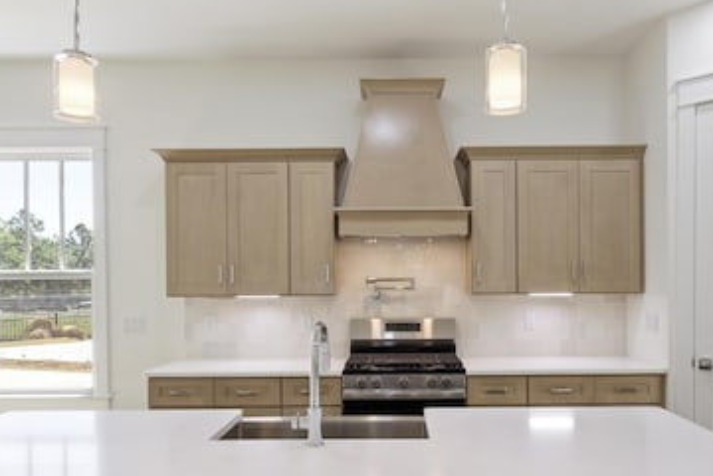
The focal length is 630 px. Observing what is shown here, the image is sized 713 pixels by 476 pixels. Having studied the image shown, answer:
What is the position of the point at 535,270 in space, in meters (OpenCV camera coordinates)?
(1.14, 0.21, 3.95)

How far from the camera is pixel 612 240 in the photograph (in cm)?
394

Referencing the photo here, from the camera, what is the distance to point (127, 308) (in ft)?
14.5

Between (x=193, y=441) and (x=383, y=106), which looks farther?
(x=383, y=106)

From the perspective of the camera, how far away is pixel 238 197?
13.3 feet

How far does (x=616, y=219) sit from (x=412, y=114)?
145cm

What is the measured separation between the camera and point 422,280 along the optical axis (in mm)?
4321

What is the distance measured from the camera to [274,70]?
14.8ft

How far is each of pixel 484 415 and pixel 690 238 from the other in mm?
2010

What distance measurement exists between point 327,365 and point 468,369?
1937 millimetres

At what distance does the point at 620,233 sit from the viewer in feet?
12.9

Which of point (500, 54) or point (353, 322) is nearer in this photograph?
point (500, 54)

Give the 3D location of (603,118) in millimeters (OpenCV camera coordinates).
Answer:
(1698, -812, 4369)

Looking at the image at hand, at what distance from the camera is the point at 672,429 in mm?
2020

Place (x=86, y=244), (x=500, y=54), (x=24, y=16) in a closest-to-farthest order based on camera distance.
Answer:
(x=500, y=54)
(x=24, y=16)
(x=86, y=244)

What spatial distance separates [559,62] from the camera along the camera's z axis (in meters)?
4.42

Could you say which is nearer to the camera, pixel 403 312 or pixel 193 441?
pixel 193 441

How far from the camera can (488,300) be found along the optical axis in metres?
4.28

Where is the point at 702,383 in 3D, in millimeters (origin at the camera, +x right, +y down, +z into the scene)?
(1948, 820, 3404)

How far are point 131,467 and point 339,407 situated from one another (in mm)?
2067

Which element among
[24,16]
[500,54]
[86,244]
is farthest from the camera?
[86,244]

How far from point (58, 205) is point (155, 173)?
741 mm

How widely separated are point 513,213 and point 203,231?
1.95 meters
